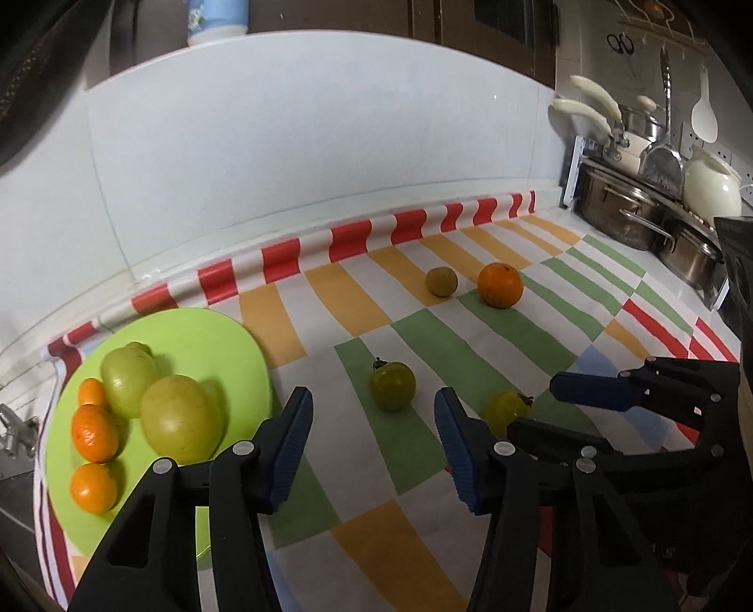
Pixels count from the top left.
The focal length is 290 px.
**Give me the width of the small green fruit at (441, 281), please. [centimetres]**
Roughly 3.0 centimetres

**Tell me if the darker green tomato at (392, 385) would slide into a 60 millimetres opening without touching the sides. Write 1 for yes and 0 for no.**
1

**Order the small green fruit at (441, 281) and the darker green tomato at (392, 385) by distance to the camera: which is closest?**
The darker green tomato

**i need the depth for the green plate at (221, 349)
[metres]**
Roughly 0.189 metres

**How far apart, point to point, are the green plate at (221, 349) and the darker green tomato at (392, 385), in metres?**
Roughly 0.125 metres

